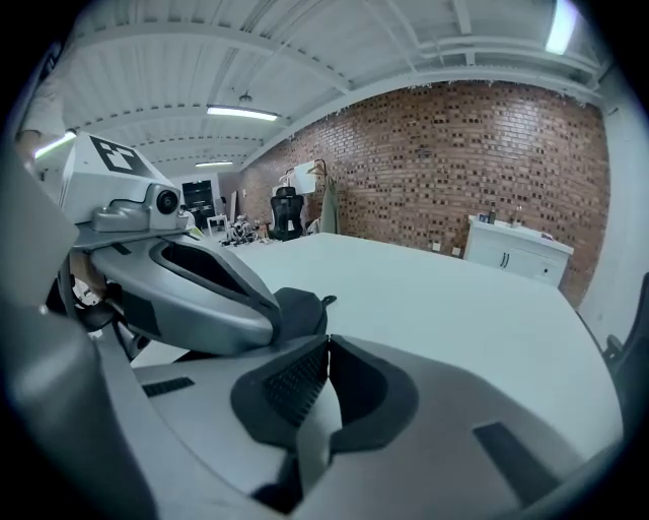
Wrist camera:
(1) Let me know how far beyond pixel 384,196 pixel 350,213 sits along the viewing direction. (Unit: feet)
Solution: 1.5 ft
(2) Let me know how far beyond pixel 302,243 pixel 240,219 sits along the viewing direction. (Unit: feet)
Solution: 16.6 ft
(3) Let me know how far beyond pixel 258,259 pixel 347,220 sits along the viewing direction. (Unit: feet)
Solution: 6.7 ft
